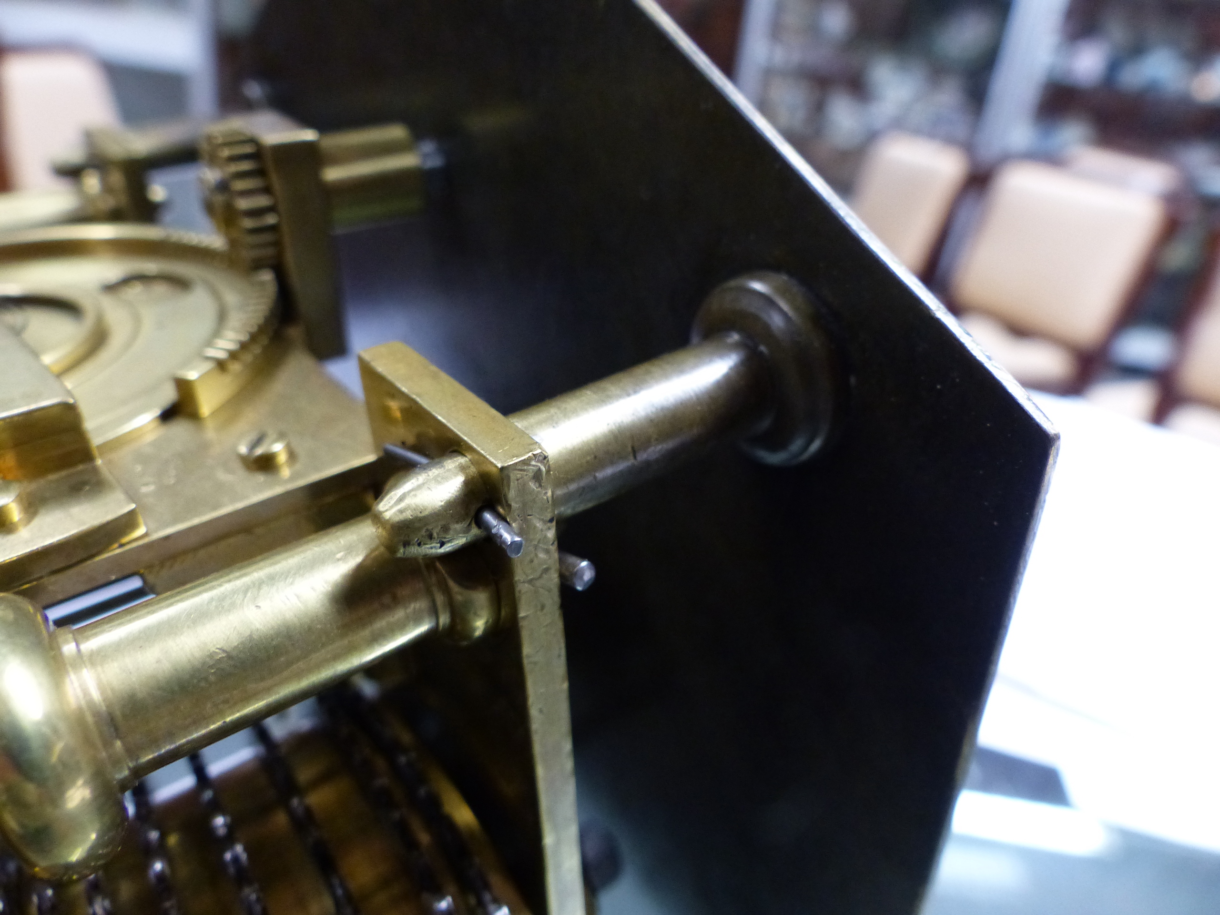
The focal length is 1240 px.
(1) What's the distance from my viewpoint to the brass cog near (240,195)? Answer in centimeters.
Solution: 10.8 centimetres.
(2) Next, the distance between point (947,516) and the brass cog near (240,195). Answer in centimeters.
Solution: 6.5 centimetres.
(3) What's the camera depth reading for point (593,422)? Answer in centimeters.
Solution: 8.3 centimetres.
